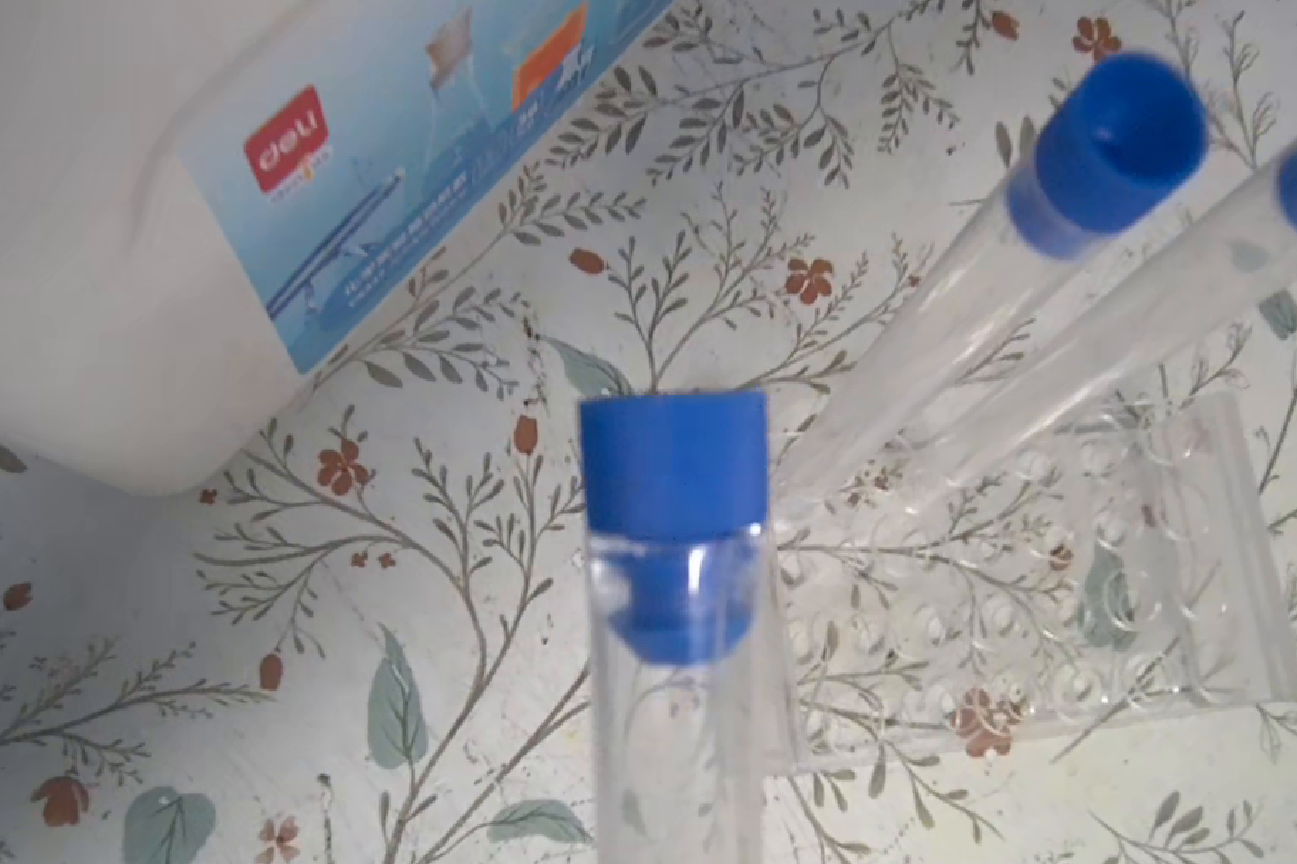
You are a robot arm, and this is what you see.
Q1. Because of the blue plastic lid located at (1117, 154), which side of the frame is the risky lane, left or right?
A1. right

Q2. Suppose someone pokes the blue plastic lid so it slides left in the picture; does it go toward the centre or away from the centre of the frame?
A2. toward the centre

